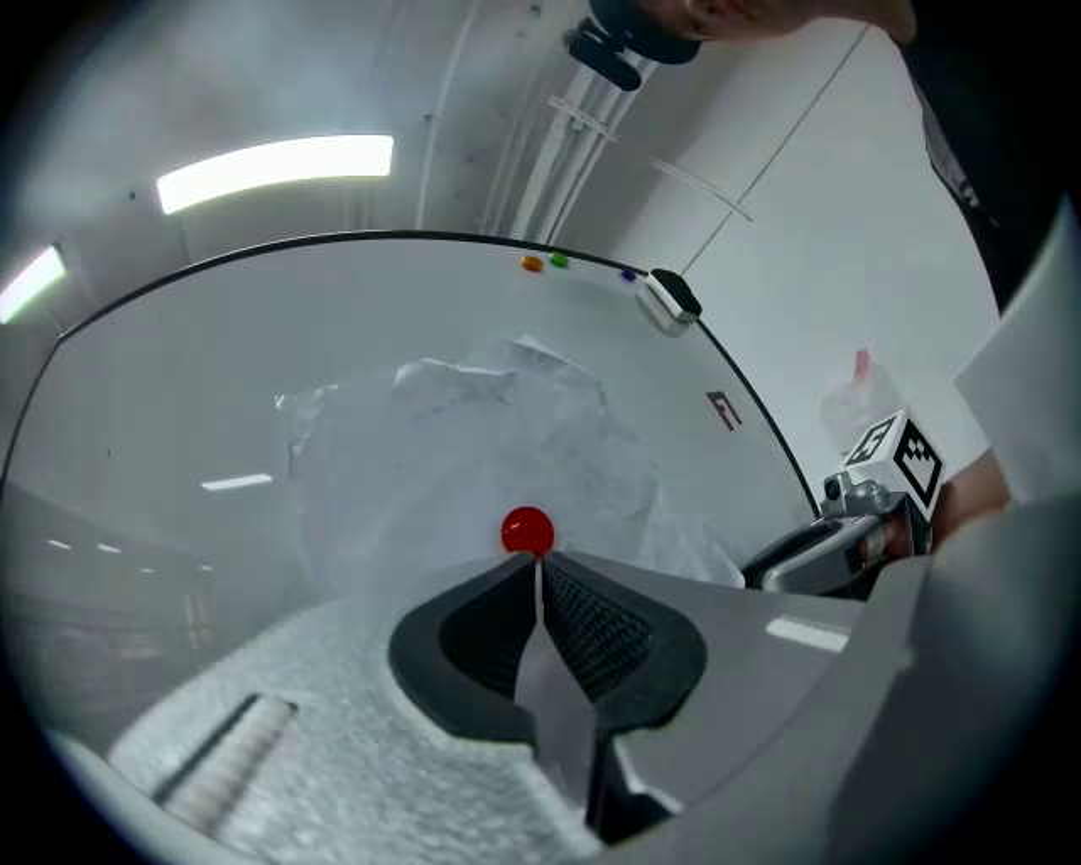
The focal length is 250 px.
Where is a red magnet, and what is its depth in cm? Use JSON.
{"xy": [529, 533], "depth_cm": 13.7}
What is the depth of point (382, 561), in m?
0.108
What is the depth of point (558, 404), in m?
0.198
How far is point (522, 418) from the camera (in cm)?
18.0
